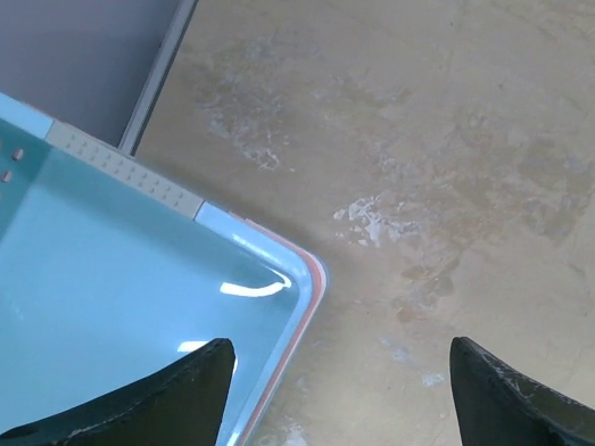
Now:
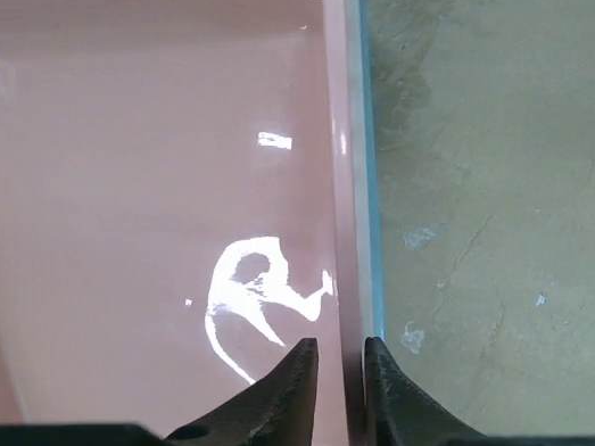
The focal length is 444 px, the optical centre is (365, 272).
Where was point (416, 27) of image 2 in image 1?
[451, 249]
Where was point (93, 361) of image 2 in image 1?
hidden
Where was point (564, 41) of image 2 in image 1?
[537, 274]
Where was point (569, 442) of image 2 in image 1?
on the gripper
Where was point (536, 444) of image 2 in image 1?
on the gripper
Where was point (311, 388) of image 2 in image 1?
on the gripper
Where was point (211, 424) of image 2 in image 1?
on the gripper
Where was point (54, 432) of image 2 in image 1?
on the gripper
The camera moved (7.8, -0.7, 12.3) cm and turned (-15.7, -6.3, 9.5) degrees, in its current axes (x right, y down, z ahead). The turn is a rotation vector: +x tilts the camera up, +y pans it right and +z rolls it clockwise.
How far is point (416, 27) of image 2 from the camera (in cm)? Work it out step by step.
In image 1: (451, 249)
Lens distortion: small
With the camera's turn undone = (451, 249) rotated by (15.7, 6.3, -9.5) degrees = (494, 100)
Shift in x = 494 - 416 = 78 px
Pixels from centre = 494 - 365 = 129 px
Depth = (focal length × move right - pixels from centre × move ahead) / shift = (444 × 7.8 - 129 × 12.3) / 78 = (3463.2 - 1586.7) / 78 = 1876.5 / 78 = 24.1 cm
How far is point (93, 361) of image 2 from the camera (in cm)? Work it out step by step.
In image 1: hidden, so can't triangulate
Depth ≈ 29.9 cm
